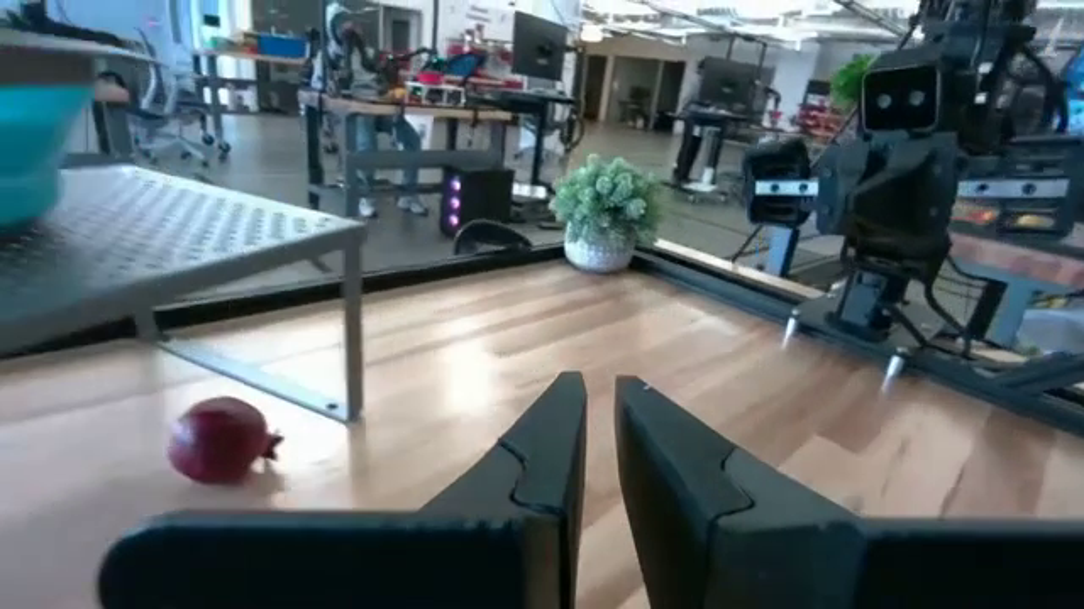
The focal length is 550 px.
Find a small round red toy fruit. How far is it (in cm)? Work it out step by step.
Location: (221, 440)
Edge pixels: (191, 408), (245, 474)
Apparent size = √((245 − 191)² + (474 − 408)²) = 85 px
Physical size ≈ 4.6 cm
Depth = focal length × physical size ÷ apparent size = 550 × 4.6 ÷ 85 = 29.8 cm
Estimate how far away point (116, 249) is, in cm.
23.2
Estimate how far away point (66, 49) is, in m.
0.21
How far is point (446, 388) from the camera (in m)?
0.42
